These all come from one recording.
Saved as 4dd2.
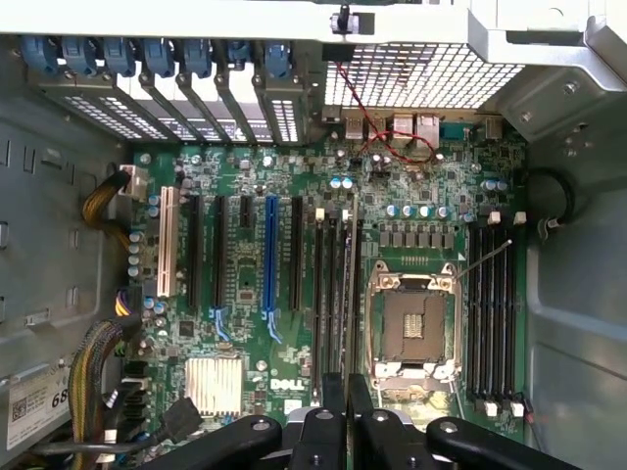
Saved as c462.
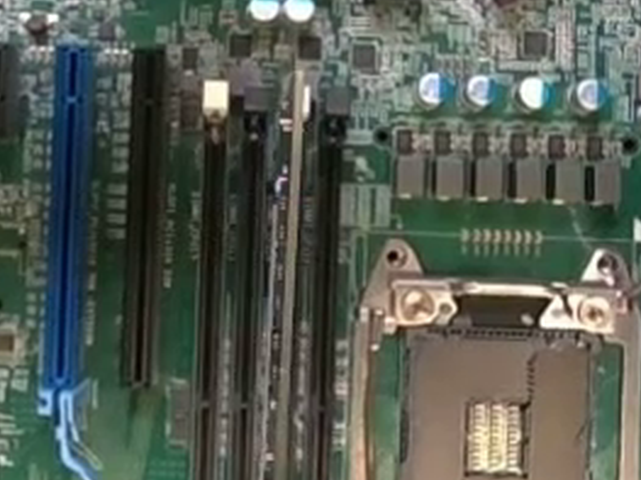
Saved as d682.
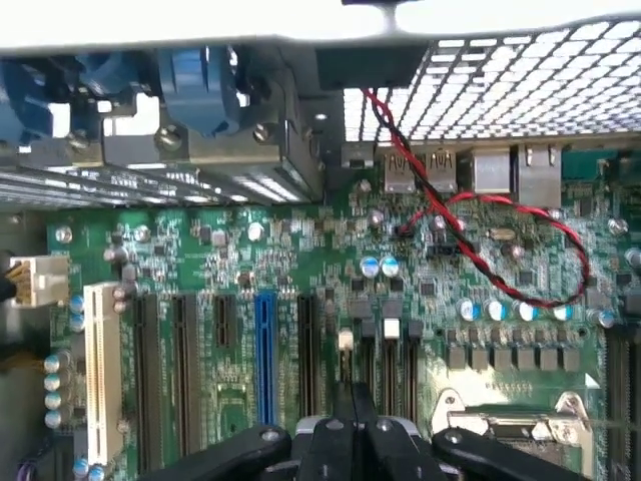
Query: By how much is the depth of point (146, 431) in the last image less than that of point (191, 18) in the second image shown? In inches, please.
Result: 2.6 in
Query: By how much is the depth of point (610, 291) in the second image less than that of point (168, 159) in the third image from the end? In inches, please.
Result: 1.9 in
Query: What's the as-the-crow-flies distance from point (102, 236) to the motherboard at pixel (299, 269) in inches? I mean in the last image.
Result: ~4.1 in
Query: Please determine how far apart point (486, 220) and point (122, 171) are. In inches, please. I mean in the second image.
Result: ~3.9 in
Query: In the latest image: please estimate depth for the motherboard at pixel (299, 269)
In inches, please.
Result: ~7.7 in
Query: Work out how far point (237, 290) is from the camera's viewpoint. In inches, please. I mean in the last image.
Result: ~7.8 in
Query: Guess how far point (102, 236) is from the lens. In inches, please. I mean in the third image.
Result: ~7.9 in
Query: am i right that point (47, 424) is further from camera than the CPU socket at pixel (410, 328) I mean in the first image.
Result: nope
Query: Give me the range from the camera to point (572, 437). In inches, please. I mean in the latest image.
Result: ~7.2 in
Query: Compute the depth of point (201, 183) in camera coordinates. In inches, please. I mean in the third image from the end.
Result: ~12.5 in
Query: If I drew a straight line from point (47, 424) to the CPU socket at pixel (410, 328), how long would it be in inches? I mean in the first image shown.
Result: ~10.2 in
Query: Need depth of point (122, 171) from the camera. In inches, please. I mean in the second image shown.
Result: ~10.2 in
